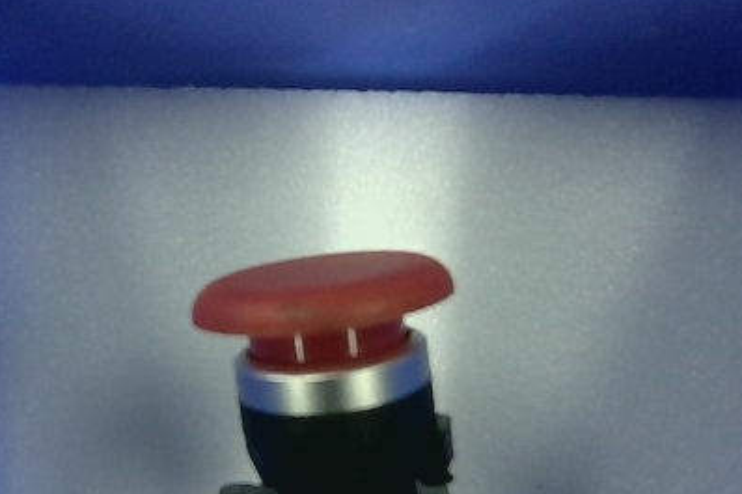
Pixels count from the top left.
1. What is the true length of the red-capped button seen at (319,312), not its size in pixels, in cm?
Best guess, 3.9 centimeters.
